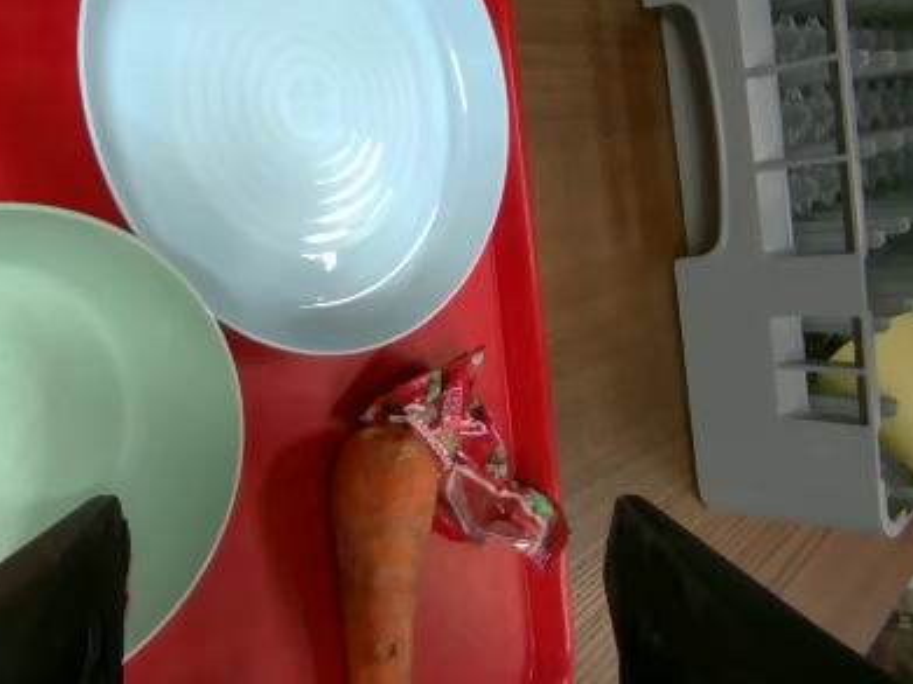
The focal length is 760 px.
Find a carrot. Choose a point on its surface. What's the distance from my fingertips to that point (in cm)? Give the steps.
Where the fingertips would meet: pixel (367, 534), depth ≈ 9.5 cm
Carrot: pixel (386, 463), depth ≈ 26.7 cm
Forward = object depth - fingertip depth = 26.7 - 9.5 = 17.2 cm
Right of the fingertips ≈ 0.5 cm
Down from the fingertips ≈ 3.6 cm
Total distance = √(forward² + right² + down²) = √(17.2² + 0.5² + 3.6²) = 17.6 cm
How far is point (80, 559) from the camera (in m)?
0.079
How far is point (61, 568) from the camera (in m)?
0.075
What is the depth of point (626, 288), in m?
0.435
